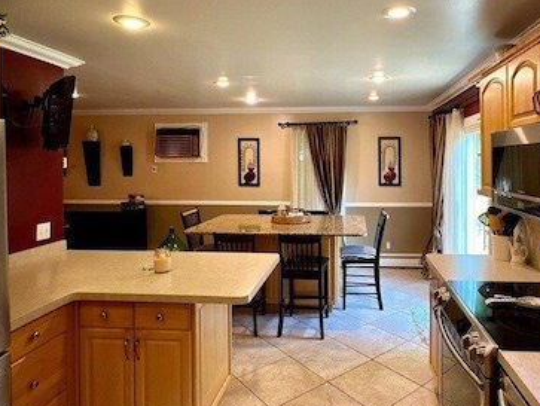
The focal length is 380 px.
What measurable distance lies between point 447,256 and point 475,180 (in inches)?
75.0

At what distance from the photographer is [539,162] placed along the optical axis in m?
1.49

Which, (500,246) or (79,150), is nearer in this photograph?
(500,246)

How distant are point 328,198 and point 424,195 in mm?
1513

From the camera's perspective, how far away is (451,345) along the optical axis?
174 cm

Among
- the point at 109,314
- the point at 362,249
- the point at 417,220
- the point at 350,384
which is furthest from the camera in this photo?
the point at 417,220

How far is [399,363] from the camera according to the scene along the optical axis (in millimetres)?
3048

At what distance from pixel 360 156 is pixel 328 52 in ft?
10.4

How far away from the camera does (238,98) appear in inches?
212

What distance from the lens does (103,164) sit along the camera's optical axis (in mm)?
6881

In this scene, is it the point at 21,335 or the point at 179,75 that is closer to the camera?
the point at 21,335

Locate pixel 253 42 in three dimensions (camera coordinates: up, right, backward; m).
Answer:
(1.17, -0.10, -2.68)

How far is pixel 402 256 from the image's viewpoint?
584 centimetres

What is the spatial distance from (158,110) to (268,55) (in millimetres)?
3928

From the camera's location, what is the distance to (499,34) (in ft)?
7.53

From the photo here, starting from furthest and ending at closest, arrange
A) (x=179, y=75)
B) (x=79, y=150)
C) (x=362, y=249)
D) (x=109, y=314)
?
(x=79, y=150), (x=362, y=249), (x=179, y=75), (x=109, y=314)

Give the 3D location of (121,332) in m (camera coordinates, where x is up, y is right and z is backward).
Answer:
(-0.66, -0.75, -2.23)

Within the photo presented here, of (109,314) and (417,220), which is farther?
(417,220)

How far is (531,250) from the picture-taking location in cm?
227

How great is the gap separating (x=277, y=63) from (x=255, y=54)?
0.33m

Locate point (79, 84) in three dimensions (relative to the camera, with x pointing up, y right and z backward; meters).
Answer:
(1.35, -2.06, -4.48)

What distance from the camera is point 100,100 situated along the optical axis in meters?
5.68

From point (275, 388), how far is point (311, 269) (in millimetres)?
1147
